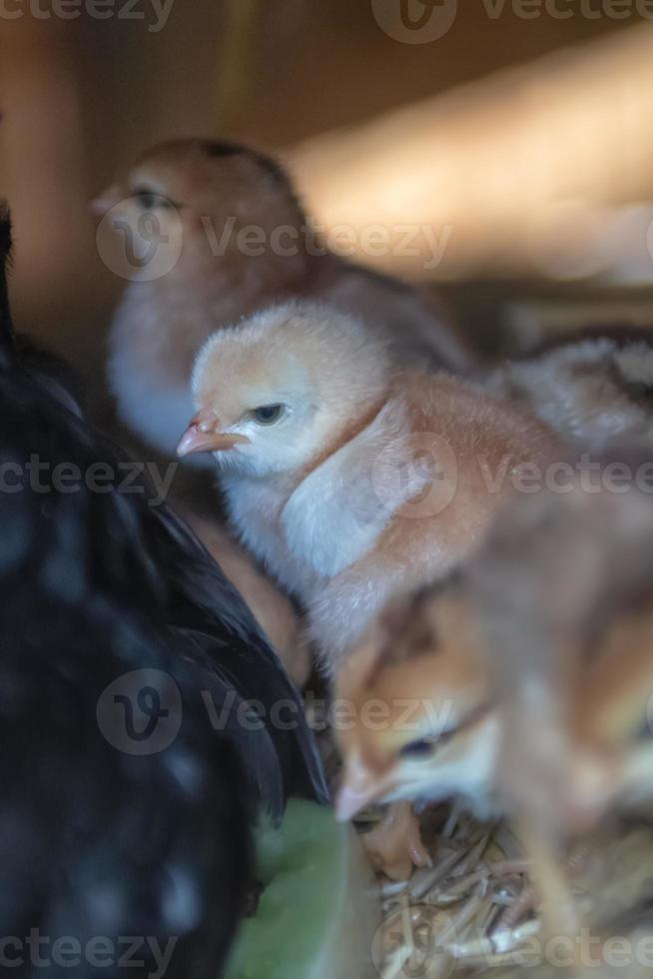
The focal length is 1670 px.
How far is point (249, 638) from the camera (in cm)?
24.9
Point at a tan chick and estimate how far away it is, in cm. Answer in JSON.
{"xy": [349, 463], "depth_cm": 25.1}
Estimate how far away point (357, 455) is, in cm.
25.0
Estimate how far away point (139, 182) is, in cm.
27.8
